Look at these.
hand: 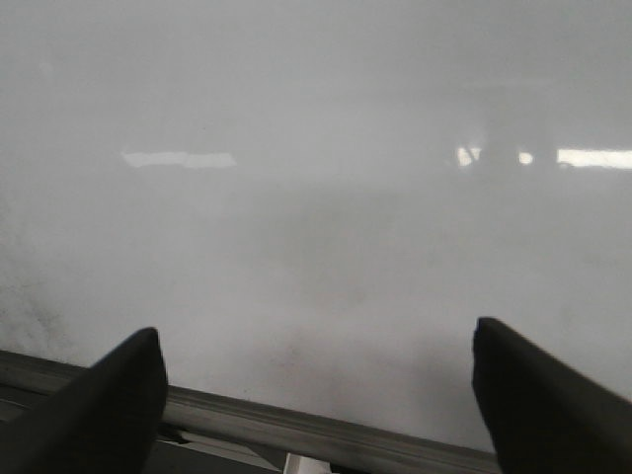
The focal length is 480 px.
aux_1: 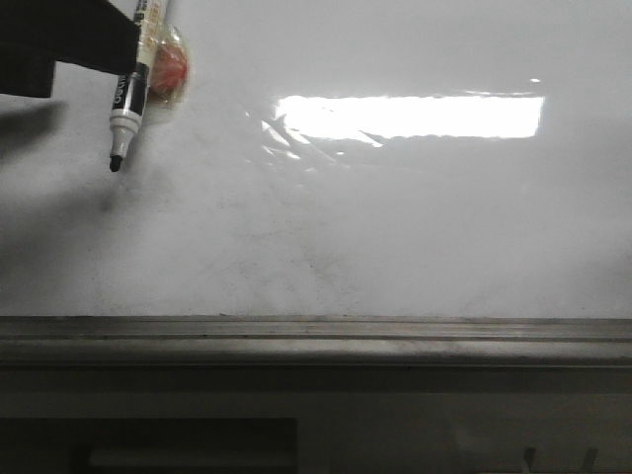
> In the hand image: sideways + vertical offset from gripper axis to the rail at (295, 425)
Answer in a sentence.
Slide 1.1 cm left and 9.3 cm down.
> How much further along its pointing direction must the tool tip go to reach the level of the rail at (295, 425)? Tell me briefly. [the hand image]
7.8 cm.
